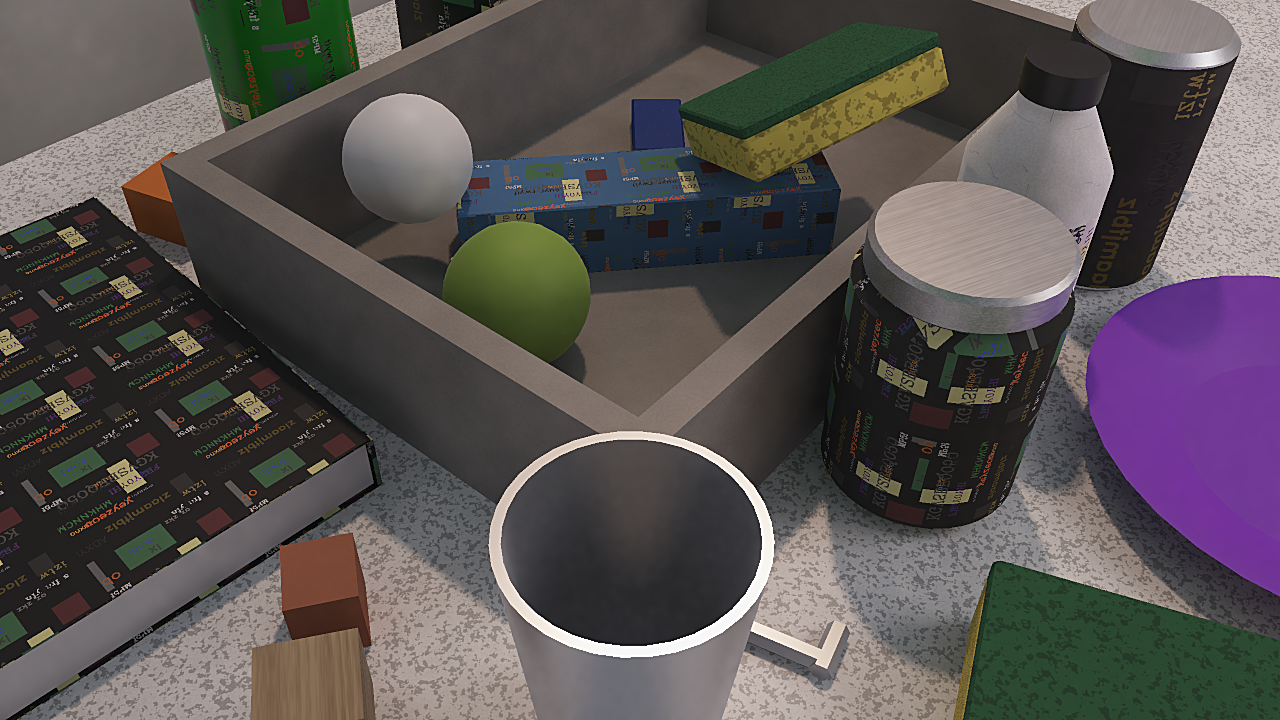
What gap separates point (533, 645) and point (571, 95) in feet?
1.40

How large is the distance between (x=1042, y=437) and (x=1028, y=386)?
0.314 feet

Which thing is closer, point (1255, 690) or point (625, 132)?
point (1255, 690)

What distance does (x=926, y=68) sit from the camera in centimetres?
49.0

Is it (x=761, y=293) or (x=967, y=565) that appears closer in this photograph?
(x=967, y=565)

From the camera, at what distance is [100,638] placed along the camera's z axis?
0.37 metres

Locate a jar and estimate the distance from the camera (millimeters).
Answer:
(946, 351), 356 millimeters

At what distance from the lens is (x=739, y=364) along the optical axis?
0.38m

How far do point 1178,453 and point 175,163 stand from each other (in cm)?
42.4

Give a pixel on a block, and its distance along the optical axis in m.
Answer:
(656, 124), 0.602 m

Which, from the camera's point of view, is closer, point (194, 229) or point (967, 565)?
point (967, 565)

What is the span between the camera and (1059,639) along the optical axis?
1.131 ft

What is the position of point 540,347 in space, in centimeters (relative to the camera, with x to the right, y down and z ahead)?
(-4.0, -0.5, 44.8)

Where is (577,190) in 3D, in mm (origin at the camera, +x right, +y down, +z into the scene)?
(-29, -78, 512)

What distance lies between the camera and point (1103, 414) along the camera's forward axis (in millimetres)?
439

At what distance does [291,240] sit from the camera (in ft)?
1.39

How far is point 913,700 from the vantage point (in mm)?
367

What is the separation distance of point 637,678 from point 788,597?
0.14 m

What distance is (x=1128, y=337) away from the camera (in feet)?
1.56
